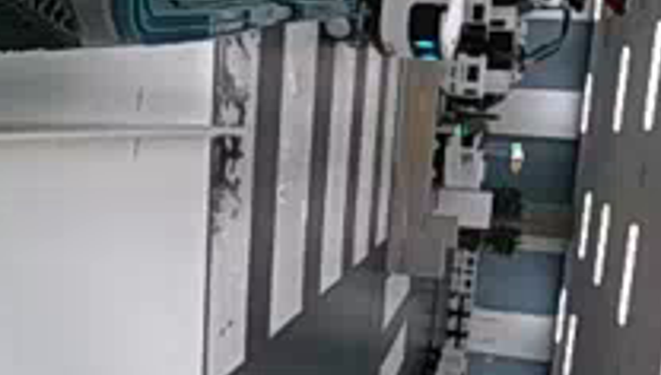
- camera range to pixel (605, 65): 10.62 meters.
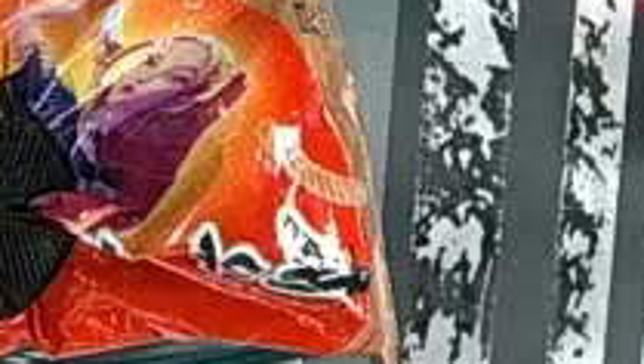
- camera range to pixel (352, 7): 1.60 meters.
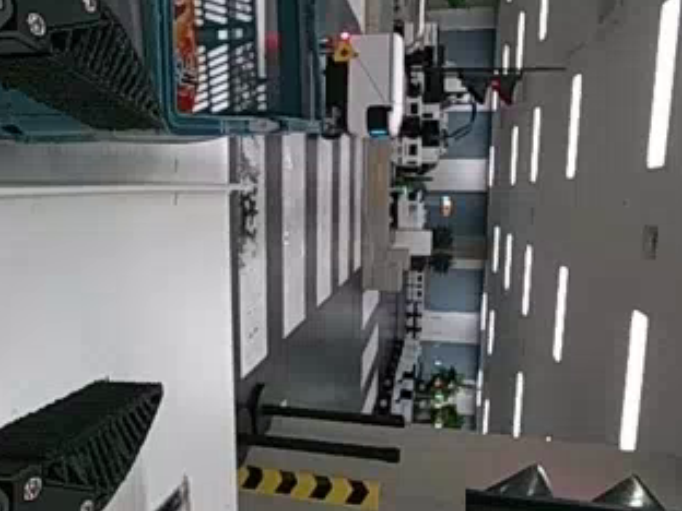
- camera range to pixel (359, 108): 3.64 meters.
